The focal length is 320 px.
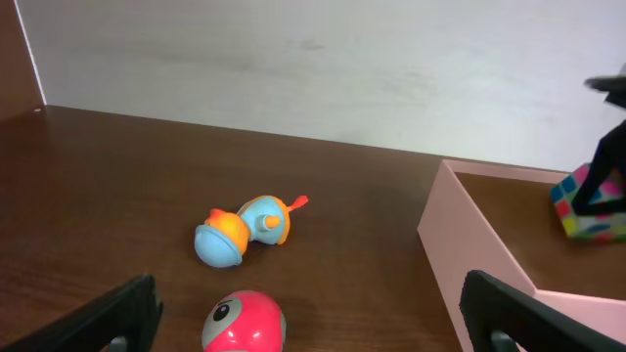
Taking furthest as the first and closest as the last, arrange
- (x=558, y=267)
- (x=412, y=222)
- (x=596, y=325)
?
(x=412, y=222), (x=558, y=267), (x=596, y=325)

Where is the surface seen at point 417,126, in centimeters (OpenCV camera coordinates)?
(19.9, -9.7, 60.8)

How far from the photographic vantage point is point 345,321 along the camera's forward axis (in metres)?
0.28

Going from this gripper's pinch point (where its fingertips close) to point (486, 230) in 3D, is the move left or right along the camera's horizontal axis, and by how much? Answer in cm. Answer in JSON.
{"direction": "right", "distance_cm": 14.4}

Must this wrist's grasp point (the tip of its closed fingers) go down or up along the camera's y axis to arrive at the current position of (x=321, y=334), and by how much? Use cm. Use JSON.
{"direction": "down", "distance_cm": 10.1}

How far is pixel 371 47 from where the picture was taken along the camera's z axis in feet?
1.79

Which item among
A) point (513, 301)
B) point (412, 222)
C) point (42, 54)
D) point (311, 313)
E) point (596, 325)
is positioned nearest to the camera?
point (513, 301)

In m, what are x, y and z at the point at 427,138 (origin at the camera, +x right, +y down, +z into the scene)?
(0.223, -0.075, 0.618)

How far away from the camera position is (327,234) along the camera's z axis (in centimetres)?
38.5

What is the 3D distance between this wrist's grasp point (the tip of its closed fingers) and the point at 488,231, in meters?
0.22

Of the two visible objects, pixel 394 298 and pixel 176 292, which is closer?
pixel 176 292

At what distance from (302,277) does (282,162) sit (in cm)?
24.6

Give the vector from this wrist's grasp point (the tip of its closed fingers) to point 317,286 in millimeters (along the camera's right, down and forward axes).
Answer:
(5, 75, 218)

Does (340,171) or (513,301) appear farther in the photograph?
(340,171)

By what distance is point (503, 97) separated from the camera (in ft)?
1.87

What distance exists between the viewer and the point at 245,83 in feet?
1.93

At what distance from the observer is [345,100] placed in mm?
592

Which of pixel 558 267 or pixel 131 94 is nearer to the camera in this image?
pixel 558 267

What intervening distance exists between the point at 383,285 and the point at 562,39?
0.52 meters

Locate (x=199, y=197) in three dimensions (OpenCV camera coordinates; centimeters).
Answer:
(-15.2, 2.7, 42.2)

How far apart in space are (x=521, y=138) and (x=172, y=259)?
2.075 feet

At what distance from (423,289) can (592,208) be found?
179 mm

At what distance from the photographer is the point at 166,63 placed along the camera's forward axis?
0.58m

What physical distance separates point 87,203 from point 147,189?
68mm

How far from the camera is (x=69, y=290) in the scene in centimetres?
27.8

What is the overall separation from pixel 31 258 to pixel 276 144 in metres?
0.38

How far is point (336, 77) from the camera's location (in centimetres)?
57.4
